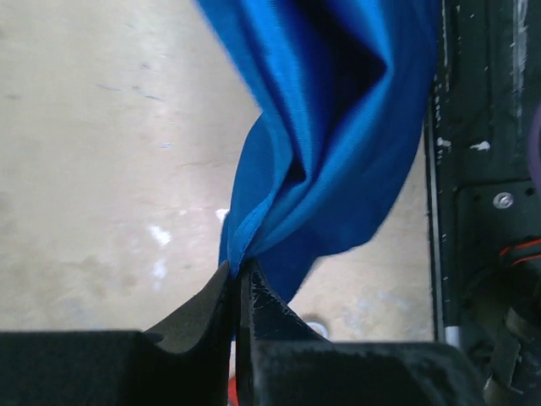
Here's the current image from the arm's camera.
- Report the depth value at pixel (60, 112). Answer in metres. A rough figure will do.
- approx. 0.33 m
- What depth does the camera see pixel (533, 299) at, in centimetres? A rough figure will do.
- approx. 24 cm
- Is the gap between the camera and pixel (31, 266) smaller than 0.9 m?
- yes
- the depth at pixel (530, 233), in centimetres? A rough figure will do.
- approx. 31 cm
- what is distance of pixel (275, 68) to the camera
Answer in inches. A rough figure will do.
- approx. 4 in
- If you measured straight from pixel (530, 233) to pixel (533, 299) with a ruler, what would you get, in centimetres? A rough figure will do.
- approx. 9 cm
